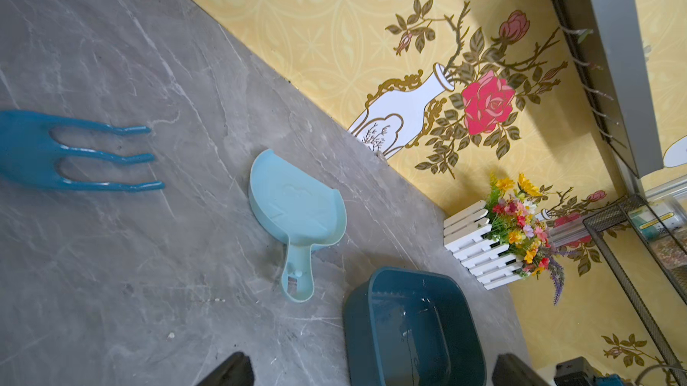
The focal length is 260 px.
Compare the dark teal storage box at (414, 349) and the light blue dustpan at (299, 211): which is nearer the fingertips?
Answer:
light blue dustpan
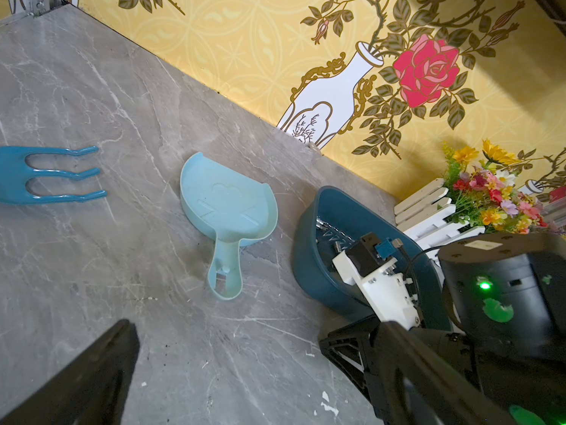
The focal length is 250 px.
Compare the dark teal storage box at (336, 207) and the light blue dustpan at (229, 204): which is nearer the fingertips?
Answer:
light blue dustpan
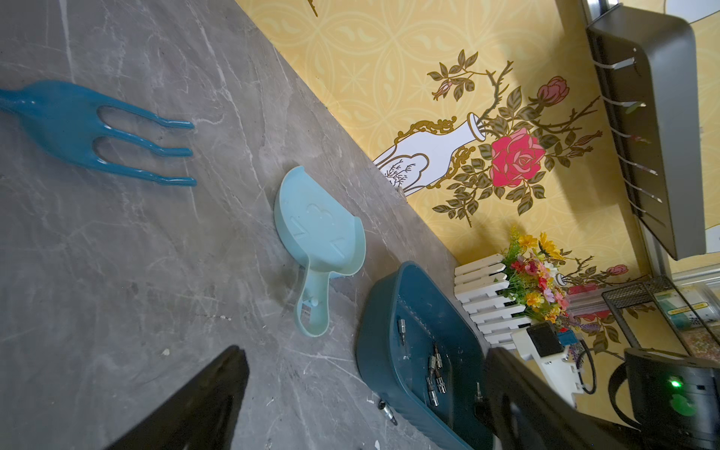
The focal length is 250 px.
Compare the dark teal storage box at (406, 296) and the light blue dustpan at (321, 233): which is nearer the fingertips?
Answer:
light blue dustpan
